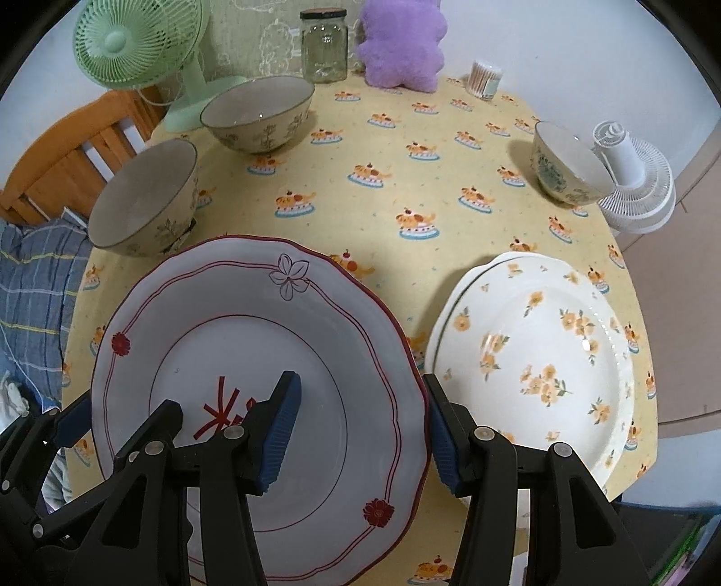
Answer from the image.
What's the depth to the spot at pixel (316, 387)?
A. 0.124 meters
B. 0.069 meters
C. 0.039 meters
A
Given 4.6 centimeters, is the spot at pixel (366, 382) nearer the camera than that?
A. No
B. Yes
A
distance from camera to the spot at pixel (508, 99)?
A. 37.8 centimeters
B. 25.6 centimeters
A
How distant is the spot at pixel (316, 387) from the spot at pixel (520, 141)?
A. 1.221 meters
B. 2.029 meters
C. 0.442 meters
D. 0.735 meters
C
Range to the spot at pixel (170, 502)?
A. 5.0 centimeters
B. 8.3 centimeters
A
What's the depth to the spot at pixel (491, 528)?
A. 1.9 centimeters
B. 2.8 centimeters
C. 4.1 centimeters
C
